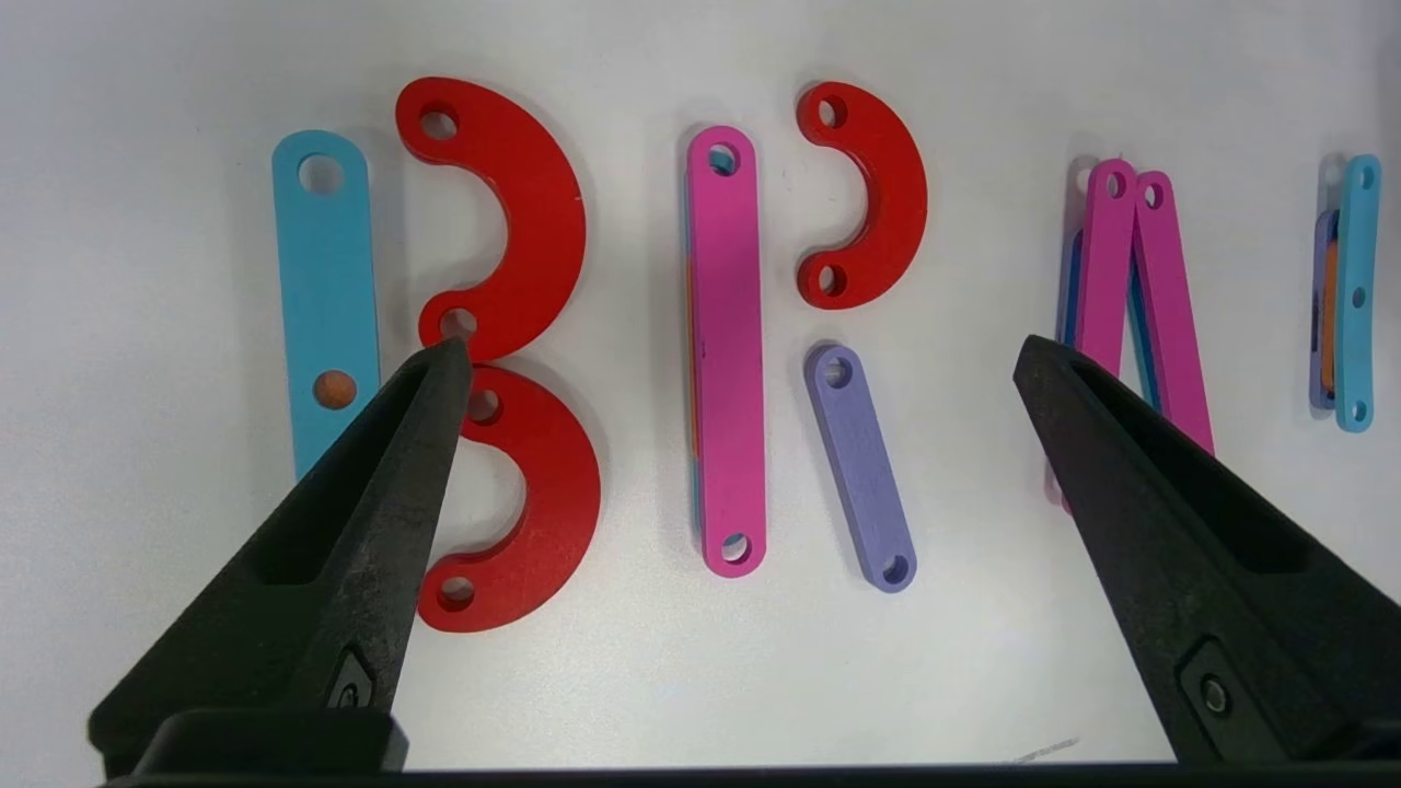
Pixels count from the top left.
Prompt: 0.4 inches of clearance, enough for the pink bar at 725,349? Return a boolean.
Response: False

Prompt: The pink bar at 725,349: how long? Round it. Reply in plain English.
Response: About 5 inches.

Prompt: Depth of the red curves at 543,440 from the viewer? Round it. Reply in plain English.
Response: Approximately 8 inches.

